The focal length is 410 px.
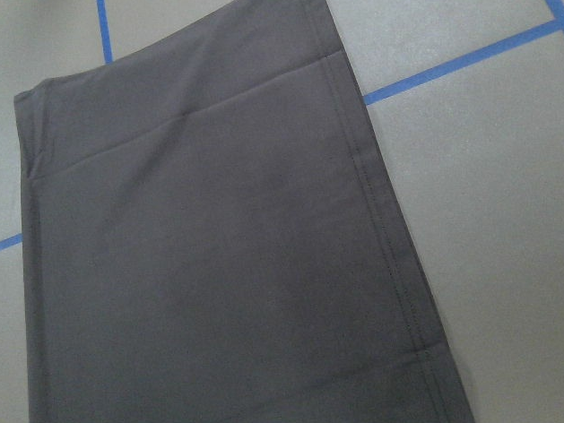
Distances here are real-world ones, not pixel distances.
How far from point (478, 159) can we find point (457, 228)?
5.5 cm

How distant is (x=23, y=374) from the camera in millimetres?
390

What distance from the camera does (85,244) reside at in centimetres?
40.2

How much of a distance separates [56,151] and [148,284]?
0.194 m

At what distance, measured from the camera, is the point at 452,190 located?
30.9cm

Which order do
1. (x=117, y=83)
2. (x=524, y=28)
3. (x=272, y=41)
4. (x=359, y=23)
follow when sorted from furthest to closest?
(x=117, y=83) → (x=272, y=41) → (x=359, y=23) → (x=524, y=28)

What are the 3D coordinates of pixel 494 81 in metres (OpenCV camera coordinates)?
(0.163, -0.100, 0.318)

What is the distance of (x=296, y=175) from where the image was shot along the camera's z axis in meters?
0.350

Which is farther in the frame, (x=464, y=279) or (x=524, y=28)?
(x=524, y=28)

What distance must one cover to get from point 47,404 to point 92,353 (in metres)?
0.063

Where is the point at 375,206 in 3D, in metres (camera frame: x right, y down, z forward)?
(0.073, -0.004, 0.323)

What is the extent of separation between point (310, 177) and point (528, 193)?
0.525 ft

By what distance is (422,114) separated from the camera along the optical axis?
12.97 inches

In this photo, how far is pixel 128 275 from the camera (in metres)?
0.378

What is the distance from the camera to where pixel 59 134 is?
0.449m

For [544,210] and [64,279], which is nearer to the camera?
[544,210]

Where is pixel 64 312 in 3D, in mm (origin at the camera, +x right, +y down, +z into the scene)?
(-205, 95, 391)

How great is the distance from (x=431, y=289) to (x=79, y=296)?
0.313 meters

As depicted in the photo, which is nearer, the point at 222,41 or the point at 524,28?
the point at 524,28

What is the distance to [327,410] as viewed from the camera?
299 millimetres

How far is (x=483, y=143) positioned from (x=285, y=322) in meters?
0.202

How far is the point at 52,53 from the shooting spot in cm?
48.6

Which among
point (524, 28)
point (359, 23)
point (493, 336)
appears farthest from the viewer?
point (359, 23)
